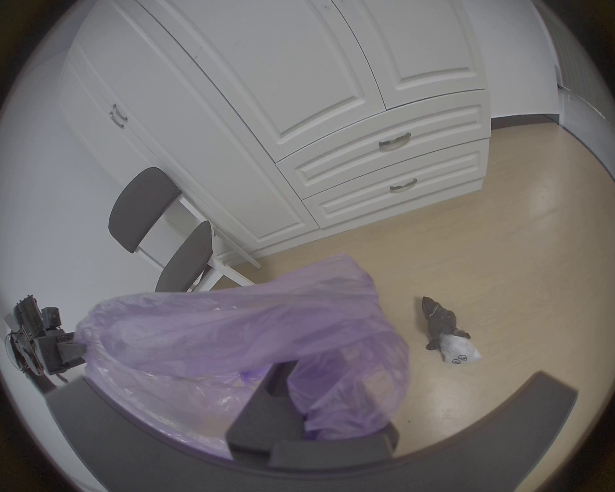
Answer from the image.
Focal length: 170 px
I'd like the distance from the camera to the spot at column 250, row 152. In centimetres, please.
50.8
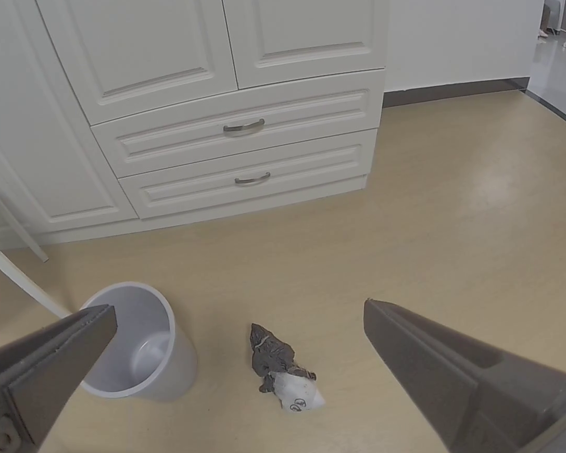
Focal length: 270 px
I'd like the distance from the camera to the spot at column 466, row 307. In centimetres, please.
68.0
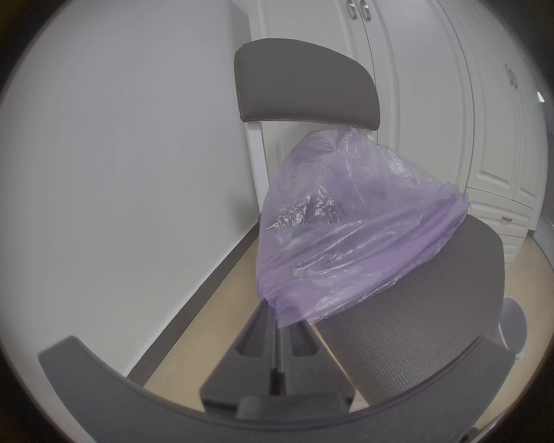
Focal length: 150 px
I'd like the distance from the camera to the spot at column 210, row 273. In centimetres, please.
60.6
